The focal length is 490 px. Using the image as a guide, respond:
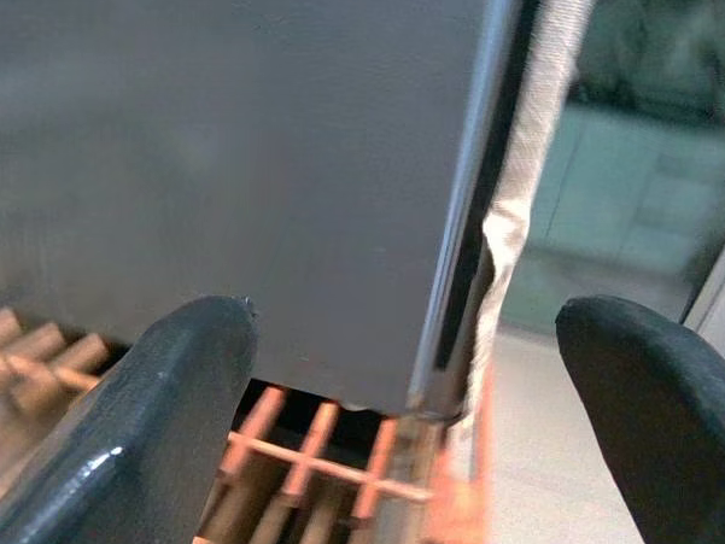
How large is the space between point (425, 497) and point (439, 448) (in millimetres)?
38

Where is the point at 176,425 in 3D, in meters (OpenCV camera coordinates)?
(-0.024, 0.020, 0.064)

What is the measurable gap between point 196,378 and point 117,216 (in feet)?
0.98

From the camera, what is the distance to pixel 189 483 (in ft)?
0.23

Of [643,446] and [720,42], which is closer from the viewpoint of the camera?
[643,446]

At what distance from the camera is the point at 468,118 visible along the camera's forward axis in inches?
9.69

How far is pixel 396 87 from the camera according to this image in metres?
0.25

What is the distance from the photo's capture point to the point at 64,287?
0.37 m

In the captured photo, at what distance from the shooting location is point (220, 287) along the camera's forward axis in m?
0.33

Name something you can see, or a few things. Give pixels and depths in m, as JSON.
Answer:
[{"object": "shut fridge door", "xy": [245, 158], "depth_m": 0.285}]

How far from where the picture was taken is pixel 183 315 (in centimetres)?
8.2

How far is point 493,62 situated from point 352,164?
3.51 inches

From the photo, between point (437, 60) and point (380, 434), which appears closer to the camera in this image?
point (437, 60)

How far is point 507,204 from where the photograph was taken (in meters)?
0.27

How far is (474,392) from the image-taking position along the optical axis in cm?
31.8

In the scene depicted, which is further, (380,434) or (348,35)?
(380,434)

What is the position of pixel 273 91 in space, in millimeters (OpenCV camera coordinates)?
(-48, -98, 264)

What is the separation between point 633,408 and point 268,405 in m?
0.31
